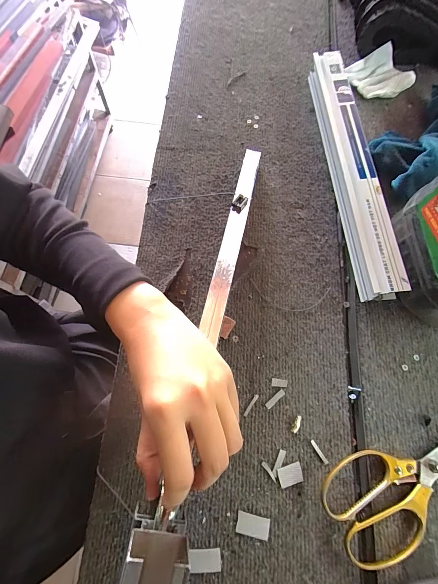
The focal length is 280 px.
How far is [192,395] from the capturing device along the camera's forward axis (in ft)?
0.563

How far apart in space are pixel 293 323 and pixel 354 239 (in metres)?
0.124

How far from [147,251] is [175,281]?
0.050 meters

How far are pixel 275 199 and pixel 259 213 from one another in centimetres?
3.1

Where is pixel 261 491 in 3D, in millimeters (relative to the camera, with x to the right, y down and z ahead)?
(41, 195, 278)

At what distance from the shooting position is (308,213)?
37.2 cm

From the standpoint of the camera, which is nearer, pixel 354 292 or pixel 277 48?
pixel 354 292

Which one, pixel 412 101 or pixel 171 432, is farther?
pixel 412 101

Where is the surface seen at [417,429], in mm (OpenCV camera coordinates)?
(206, 143, 296)

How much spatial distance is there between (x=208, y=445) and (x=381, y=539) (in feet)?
0.744

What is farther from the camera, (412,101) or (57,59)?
(57,59)

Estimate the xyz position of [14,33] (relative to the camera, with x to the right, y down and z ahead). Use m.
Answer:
(-0.715, -0.906, 0.996)

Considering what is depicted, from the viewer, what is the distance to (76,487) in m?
0.300

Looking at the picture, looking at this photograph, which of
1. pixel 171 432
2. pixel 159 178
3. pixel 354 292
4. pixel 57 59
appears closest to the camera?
pixel 171 432

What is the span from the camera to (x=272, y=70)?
0.443m

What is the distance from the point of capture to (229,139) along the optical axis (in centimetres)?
40.2

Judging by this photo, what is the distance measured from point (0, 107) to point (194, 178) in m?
0.766

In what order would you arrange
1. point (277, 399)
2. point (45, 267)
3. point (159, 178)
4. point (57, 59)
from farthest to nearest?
point (57, 59), point (159, 178), point (277, 399), point (45, 267)

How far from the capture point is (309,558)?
262 millimetres

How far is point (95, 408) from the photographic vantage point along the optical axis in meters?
0.320

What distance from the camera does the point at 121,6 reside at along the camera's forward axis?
169.1 centimetres

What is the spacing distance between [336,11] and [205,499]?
2.387ft

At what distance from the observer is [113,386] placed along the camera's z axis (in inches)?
12.01
